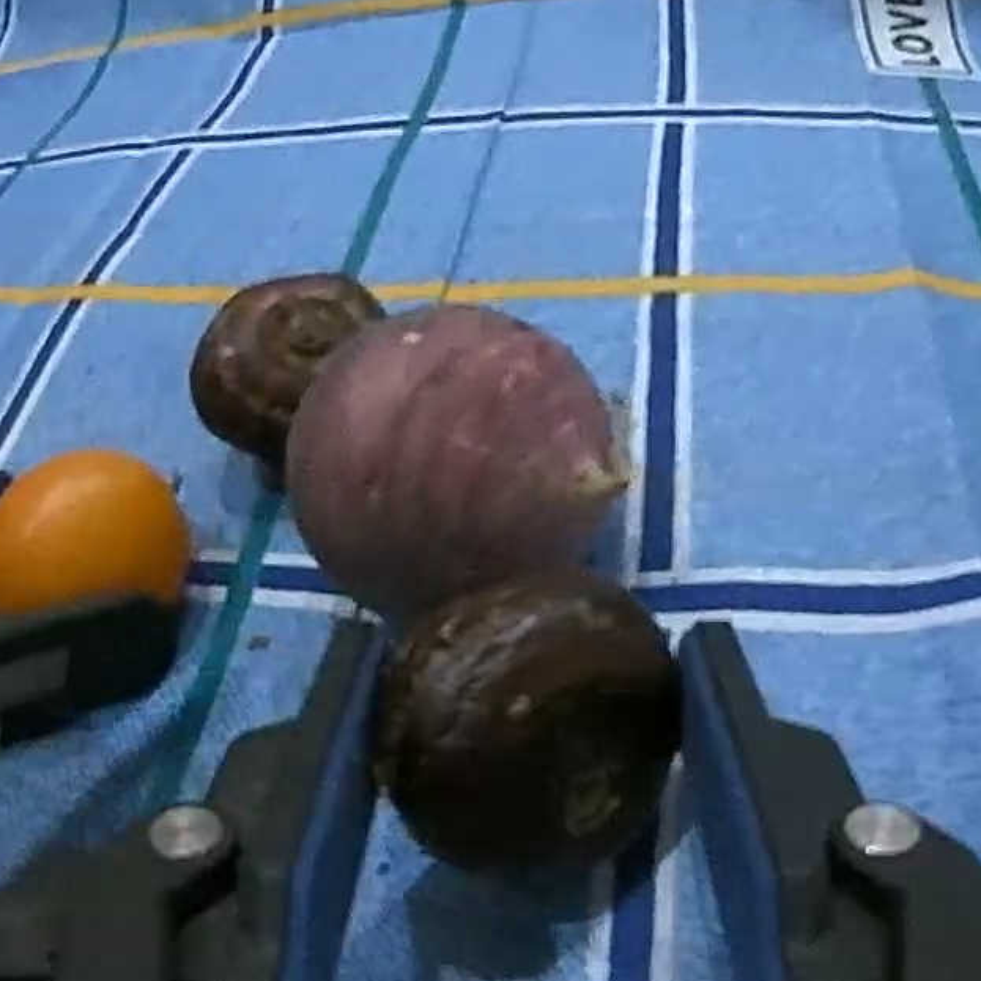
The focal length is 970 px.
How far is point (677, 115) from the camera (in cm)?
25.9
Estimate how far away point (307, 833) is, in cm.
7.7
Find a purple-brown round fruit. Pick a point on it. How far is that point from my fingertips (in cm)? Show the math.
Where the fingertips would meet: pixel (532, 673), depth ≈ 12.9 cm
Purple-brown round fruit: pixel (454, 455), depth ≈ 12.4 cm
Ahead = object depth - fingertip depth = 12.4 - 12.9 = -0.5 cm
Right of the fingertips ≈ -1.0 cm
Down from the fingertips ≈ -3.0 cm
Distance = √(ahead² + right² + down²) = √((-0.5)² + (-1.0)² + (-3.0)²) = 3.2 cm
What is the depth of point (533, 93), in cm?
28.0
